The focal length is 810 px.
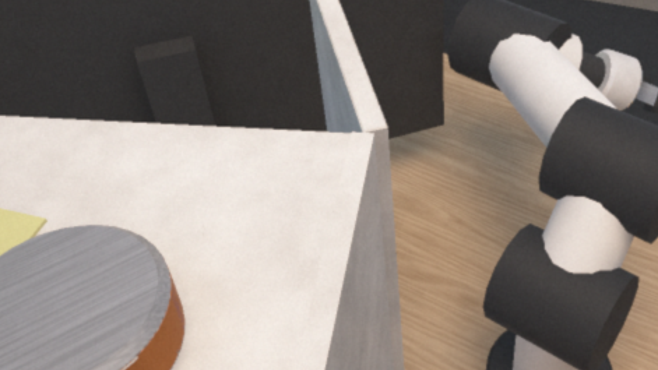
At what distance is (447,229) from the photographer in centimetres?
97.5

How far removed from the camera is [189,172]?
433 mm

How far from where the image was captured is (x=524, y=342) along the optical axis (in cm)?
72.7

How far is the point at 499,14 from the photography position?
2.766 feet

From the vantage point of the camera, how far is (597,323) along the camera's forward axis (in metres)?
0.642

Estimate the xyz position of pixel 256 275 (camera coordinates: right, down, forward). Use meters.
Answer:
(-0.032, 0.041, 0.380)

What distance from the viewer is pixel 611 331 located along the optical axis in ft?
2.230

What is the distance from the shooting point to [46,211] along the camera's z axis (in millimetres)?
423

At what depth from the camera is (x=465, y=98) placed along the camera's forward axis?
3.741 ft

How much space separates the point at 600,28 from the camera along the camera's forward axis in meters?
2.765
